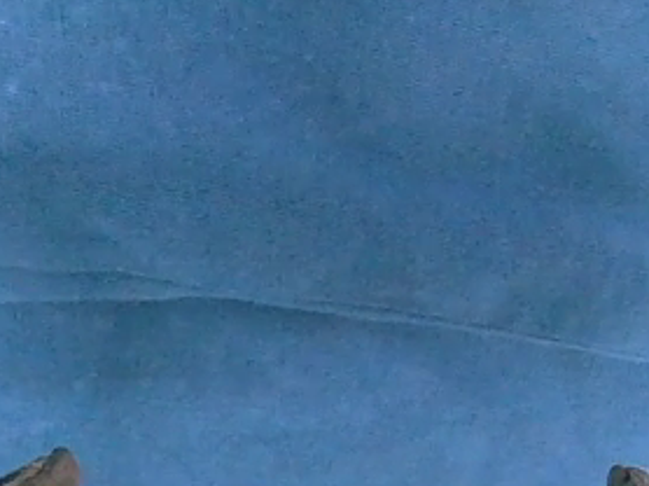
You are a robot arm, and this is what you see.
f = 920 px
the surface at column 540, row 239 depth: 19 centimetres.
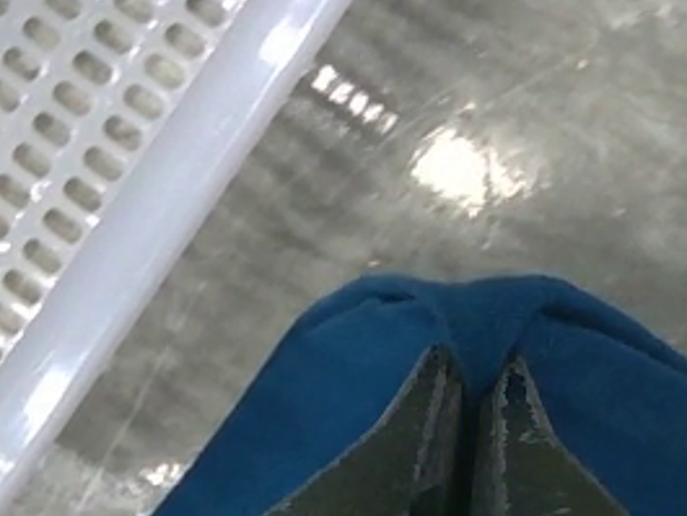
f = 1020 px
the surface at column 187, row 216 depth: 17 centimetres.
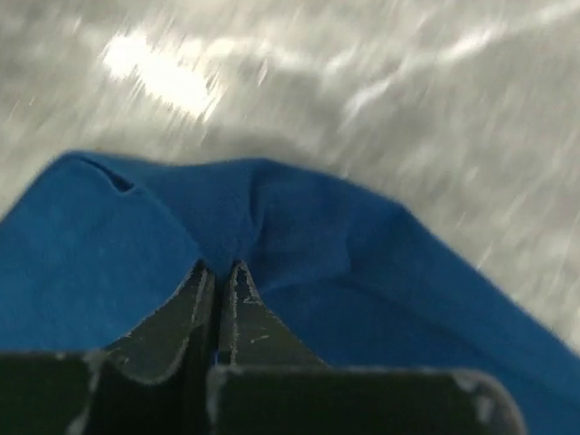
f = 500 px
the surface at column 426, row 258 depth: 19 centimetres.
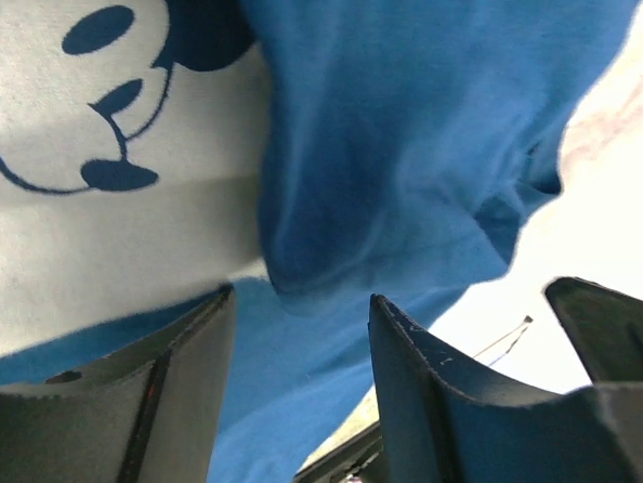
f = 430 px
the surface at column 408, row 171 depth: 14 centimetres.
